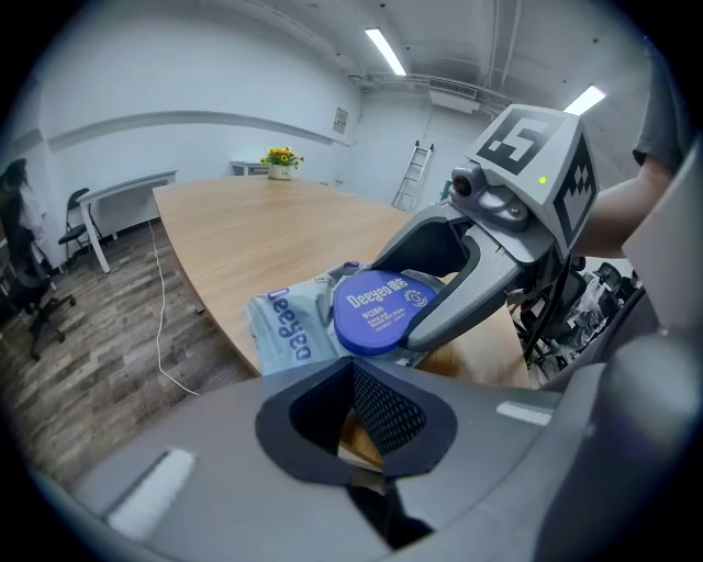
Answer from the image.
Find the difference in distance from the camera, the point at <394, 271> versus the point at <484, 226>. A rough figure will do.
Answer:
Around 8 centimetres
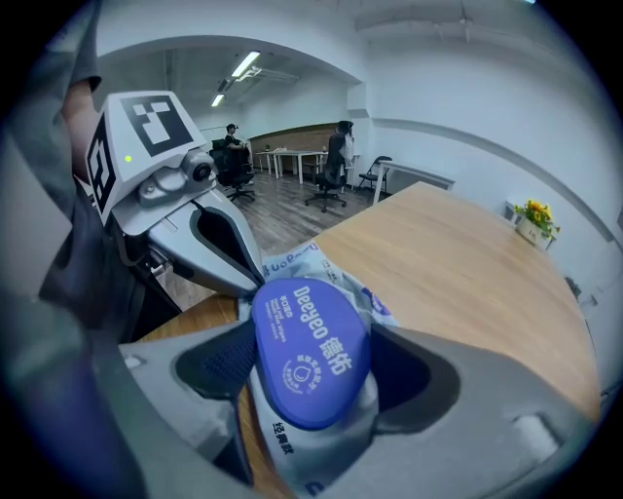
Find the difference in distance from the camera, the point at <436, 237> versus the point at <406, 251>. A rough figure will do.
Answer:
Around 3 centimetres
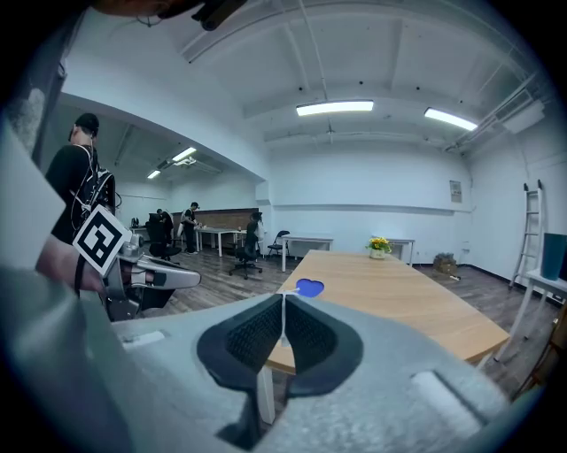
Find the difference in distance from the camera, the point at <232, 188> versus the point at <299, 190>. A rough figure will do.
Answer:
Around 66 centimetres
